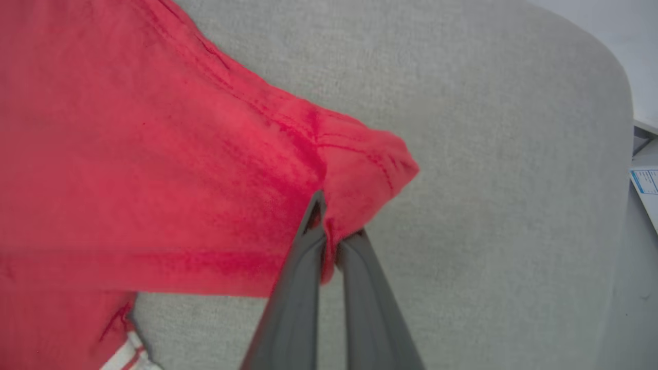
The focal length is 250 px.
How far into the scene is the point at [195, 38], counting from the camera in cm? Reply in plain English.
I'd estimate 16.9 centimetres.
In this picture, how far from the camera is the point at [412, 233] in cm? Reply in plain English.
Close to 18.3 centimetres.
Give an estimate of the distance between the point at [568, 318] and the point at [388, 261]. Report lengths in cm. Reply in plain English.
I'd say 18.6 centimetres.
Range to the point at [423, 257] in cm? Reply in plain English.
Maybe 18.5 centimetres.
Work out how far the point at [271, 25] is from the camera's viewpoint. Report lengths in cm. Reply in plain English.
17.6 centimetres from the camera.
closer to camera: the point at [388, 261] or the point at [568, 318]? Reply in plain English.
the point at [388, 261]
What's the as-the-crow-flies distance from the point at [195, 38] to the point at [412, 209] in cm? Reply in plain English.
About 19.4 centimetres, straight-line.
At what distance from the camera does the point at [412, 209] appear in cm? Reply in plain English.
That's 18.4 centimetres.
